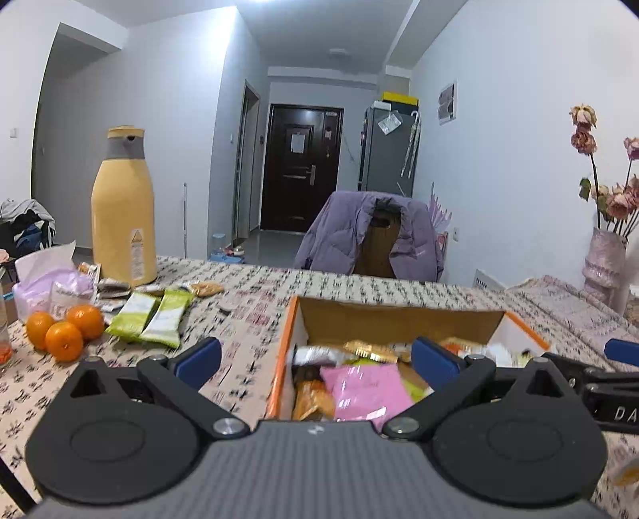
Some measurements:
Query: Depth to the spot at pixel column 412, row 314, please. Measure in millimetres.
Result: 394
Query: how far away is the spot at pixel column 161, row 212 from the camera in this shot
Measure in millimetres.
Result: 2606
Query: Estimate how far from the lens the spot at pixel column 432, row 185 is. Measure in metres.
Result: 2.383
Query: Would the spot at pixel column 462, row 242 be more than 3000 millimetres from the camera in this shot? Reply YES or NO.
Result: NO.
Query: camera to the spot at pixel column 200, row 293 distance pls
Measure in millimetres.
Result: 505
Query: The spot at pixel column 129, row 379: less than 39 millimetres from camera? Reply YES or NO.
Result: NO.
